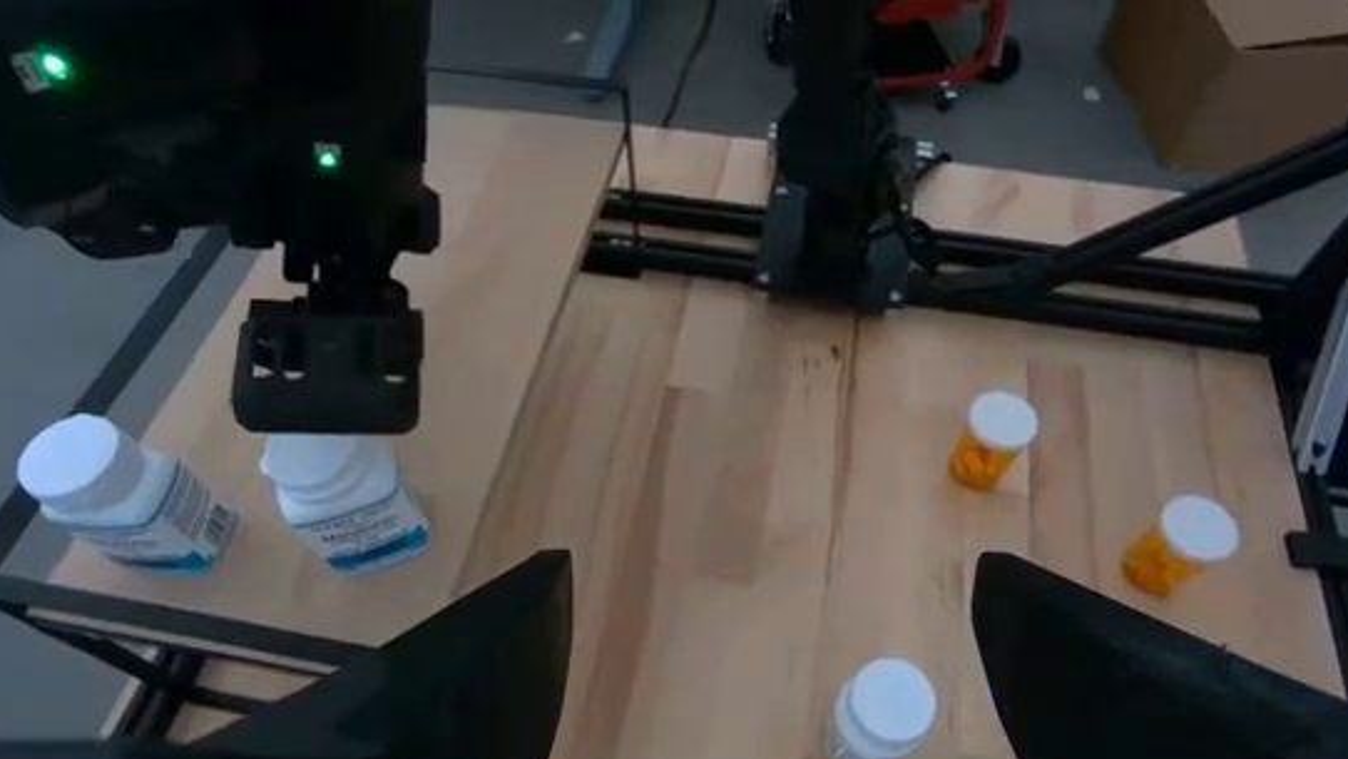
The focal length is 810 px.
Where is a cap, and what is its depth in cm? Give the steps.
Pixel: (1197, 523)
Edge pixels: (1162, 528), (1237, 528)
Size in the image = 1237 - 1162 = 75 px
True size: about 4.6 cm
Depth = focal length * true size / size in the image = 810 * 4.6 / 75 = 49.7 cm
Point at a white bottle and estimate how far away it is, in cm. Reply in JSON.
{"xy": [115, 488], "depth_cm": 33.0}
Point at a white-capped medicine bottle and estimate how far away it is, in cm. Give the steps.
Pixel: (884, 720)
Edge pixels: (844, 684), (911, 751)
Size in the image = sqrt((911 - 844)^2 + (751 - 684)^2) = 95 px
True size: about 4.6 cm
Depth = focal length * true size / size in the image = 810 * 4.6 / 95 = 39.2 cm
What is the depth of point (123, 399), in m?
1.695
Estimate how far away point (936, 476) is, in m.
0.592
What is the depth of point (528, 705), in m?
0.086
